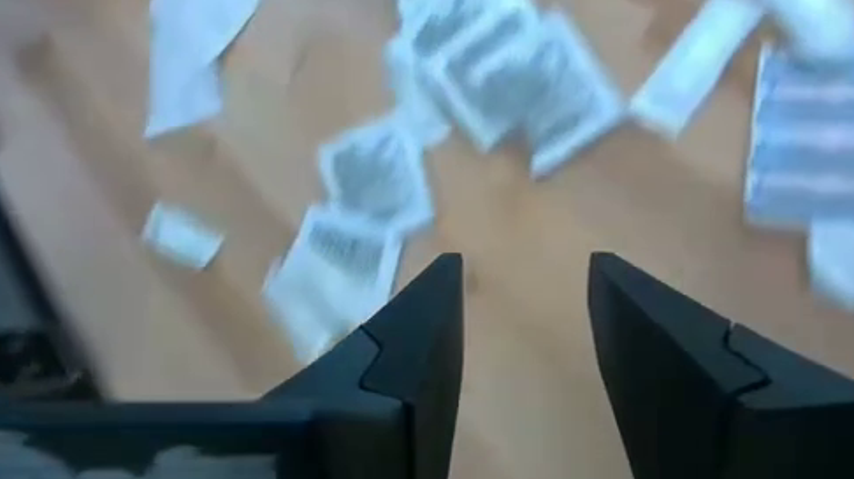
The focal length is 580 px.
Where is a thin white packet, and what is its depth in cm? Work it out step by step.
Location: (668, 100)
Opposite edges: (675, 44), (720, 78)
Apparent span = sqrt((720 - 675)^2 + (78 - 44)^2) = 56 px
Physical span: about 2.2 cm
Distance = focal length * physical span / apparent span = 580 * 2.2 / 56 = 22.8 cm
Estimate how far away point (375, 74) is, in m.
0.280
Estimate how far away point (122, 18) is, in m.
0.374
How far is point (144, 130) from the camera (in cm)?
34.0
